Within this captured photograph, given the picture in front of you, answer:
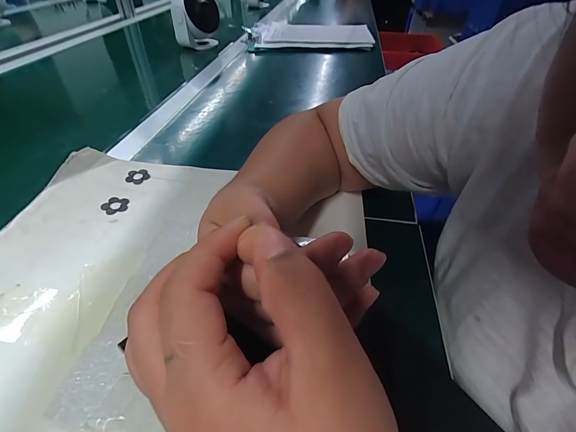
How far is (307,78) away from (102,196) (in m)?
0.448

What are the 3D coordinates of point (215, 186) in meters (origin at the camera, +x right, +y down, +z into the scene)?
(-0.083, -0.034, 0.368)

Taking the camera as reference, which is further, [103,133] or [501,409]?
[103,133]

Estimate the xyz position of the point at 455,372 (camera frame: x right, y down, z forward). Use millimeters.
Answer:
(120, 112, 229)

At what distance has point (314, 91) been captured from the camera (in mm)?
595

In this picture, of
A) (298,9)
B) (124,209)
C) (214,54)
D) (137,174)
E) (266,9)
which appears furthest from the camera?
(298,9)

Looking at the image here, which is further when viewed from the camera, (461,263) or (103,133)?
(103,133)

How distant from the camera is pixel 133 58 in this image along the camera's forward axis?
4.010 ft

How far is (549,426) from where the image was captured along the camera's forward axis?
0.178m

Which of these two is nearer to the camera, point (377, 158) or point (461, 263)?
point (461, 263)

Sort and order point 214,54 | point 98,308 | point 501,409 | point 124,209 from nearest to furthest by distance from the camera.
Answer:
point 501,409
point 98,308
point 124,209
point 214,54

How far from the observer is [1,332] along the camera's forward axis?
0.231 meters

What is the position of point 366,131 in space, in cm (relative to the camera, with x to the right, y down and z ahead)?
(6.7, -7.2, 27.4)

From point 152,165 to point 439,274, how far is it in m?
0.338

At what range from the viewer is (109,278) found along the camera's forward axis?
26.7 cm

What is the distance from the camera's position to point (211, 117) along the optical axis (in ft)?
1.710

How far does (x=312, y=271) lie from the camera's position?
0.331 ft

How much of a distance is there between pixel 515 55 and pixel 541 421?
21.5cm

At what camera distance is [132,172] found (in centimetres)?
37.9

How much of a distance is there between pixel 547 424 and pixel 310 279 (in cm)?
18.7

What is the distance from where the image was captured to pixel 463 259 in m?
0.235

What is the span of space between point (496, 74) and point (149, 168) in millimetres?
355

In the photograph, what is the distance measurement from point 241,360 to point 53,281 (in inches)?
9.57
